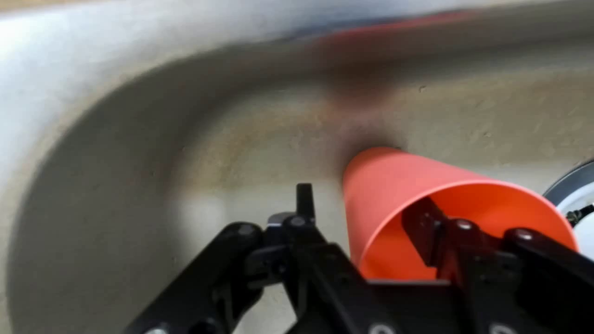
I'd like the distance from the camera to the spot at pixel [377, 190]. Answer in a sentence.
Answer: That's 168mm.
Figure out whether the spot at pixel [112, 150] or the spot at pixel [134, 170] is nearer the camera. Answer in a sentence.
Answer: The nearer one is the spot at pixel [112, 150].
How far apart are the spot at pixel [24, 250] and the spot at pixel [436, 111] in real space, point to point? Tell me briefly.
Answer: roughly 267mm
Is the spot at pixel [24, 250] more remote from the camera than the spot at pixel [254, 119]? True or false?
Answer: False.
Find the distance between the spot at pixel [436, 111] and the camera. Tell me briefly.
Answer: Approximately 270mm.
